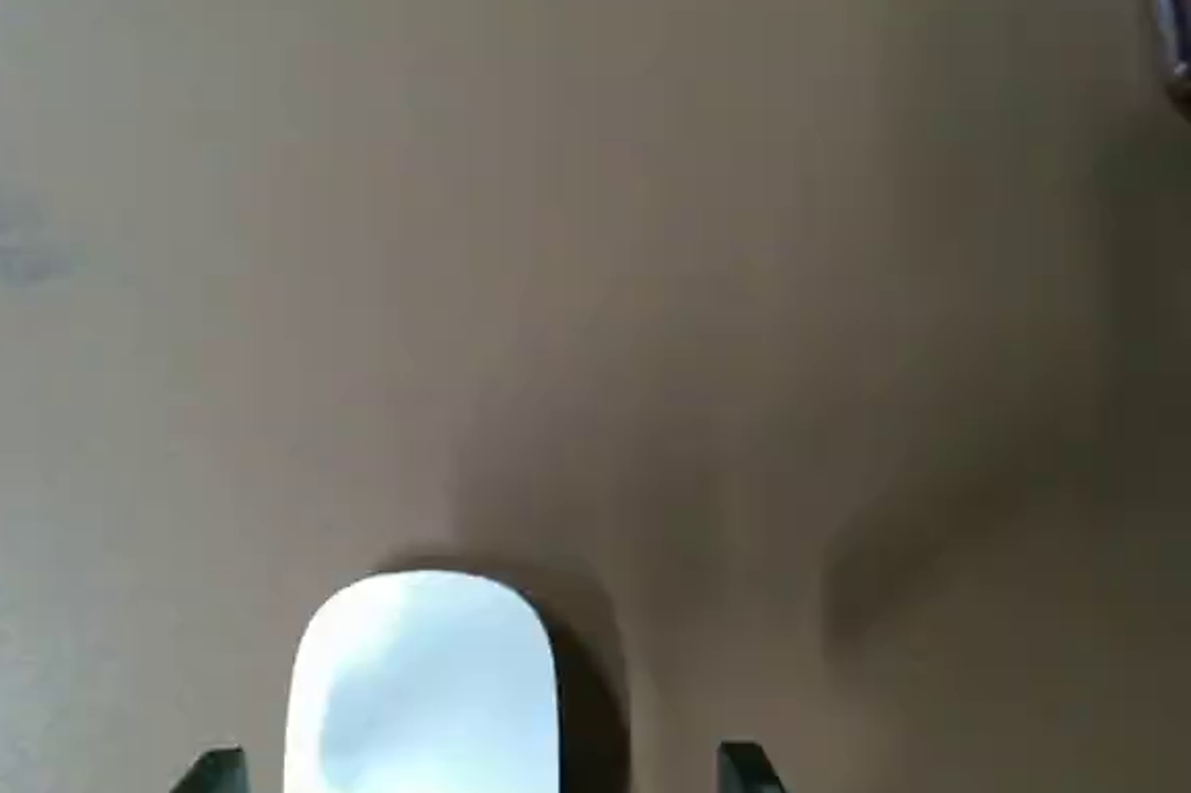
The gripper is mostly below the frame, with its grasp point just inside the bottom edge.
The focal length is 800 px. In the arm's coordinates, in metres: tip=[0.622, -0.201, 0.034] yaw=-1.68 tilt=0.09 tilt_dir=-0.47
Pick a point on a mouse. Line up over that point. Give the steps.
Mouse: pixel (423, 750)
Spot straight below the gripper: (491, 738)
Gap right in the picture ≈ -0.014 m
Gap up in the picture ≈ -0.002 m
Picture right, in the arm's axes = (cos(yaw), sin(yaw)) = (cos(-1.68), sin(-1.68)) = (-0.109, -0.994)
Picture up, in the arm's axes = (-sin(yaw), cos(yaw)) = (0.994, -0.109)
Move = gap right × picture right + gap up × picture up = -0.014 × (-0.109, -0.994) + (-0.002) × (0.994, -0.109) = (0.000, 0.014) m
Target = tip + move = (0.622, -0.201) + (0.000, 0.014) = (0.622, -0.187) m
Length of the move = √(0.000² + 0.014²) = 0.014 m
Already lined up (within 0.02 m)? 0.014 < 0.02, so yes
